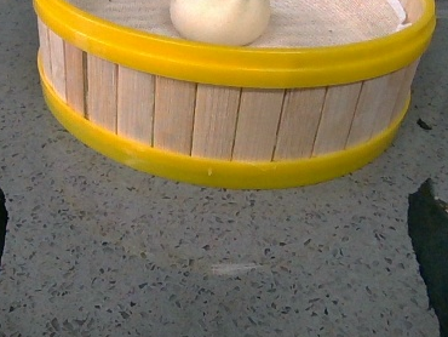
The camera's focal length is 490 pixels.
Operator: How far is the steamer basket at (x=177, y=108) in front of your fingers, counting only the gripper's forward direction? Report lengths in centimeters. Just the number.
Robot: 9.5
